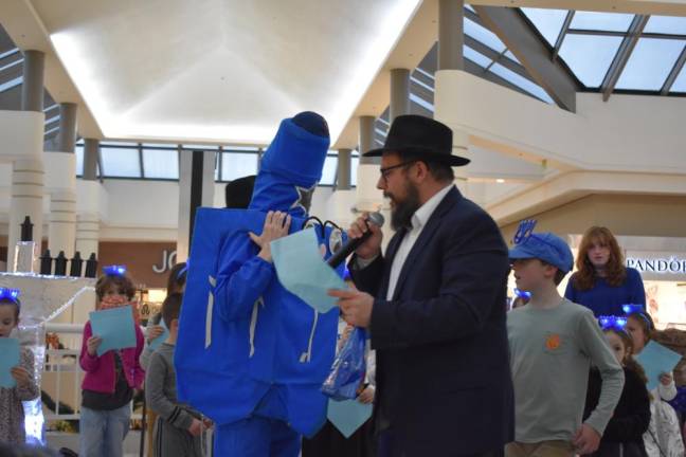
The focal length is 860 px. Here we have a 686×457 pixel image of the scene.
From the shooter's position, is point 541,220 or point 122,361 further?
point 541,220

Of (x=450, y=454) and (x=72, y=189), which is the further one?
(x=72, y=189)

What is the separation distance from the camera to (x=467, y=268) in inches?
89.8

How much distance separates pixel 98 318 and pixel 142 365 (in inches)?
14.6

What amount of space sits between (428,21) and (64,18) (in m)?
5.74

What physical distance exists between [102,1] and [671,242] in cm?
1043

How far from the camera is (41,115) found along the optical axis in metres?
14.8

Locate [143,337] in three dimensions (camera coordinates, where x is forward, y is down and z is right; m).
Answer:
(5.91, 0.75, -1.37)

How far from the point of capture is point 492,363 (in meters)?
2.31

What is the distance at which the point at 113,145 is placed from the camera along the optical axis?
27625mm

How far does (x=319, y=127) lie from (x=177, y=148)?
2520 cm

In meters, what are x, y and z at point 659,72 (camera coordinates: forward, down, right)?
(14.80, -2.68, 5.42)

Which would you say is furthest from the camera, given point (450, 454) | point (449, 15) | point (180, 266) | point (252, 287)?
point (449, 15)

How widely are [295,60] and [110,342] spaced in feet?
42.8

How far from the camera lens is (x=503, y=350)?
2.36m

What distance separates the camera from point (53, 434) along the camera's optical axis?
725 centimetres

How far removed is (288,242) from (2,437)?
2939mm

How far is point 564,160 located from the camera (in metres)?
14.0

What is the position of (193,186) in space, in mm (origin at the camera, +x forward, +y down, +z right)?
(5695, -276, -989)

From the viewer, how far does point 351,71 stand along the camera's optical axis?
16.7m

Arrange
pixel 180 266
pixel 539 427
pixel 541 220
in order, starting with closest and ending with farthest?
pixel 539 427 → pixel 180 266 → pixel 541 220

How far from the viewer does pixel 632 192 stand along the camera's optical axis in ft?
49.6
